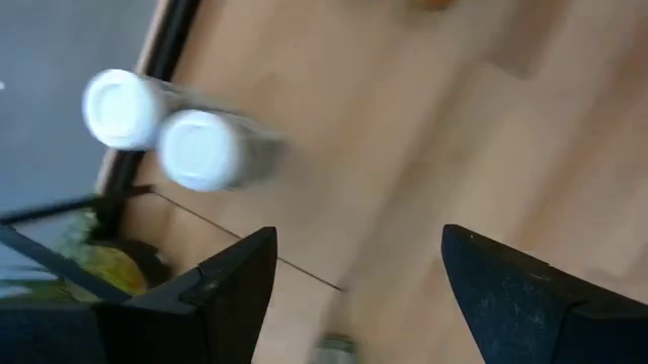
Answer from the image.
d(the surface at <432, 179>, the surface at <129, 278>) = 30 centimetres.
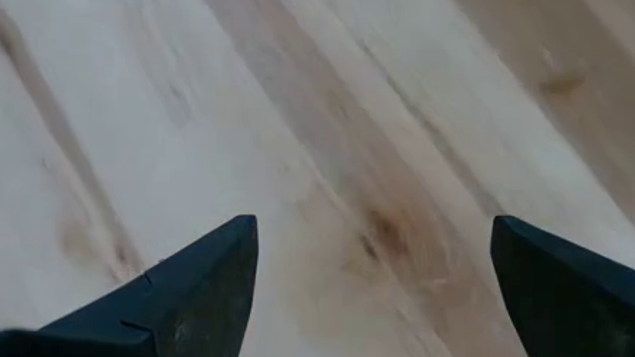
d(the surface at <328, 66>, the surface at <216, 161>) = 6 centimetres.
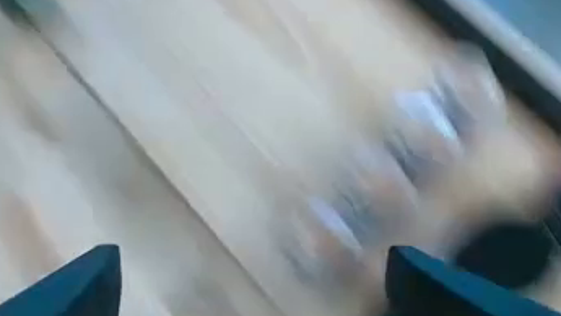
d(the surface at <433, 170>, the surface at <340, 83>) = 9 centimetres.
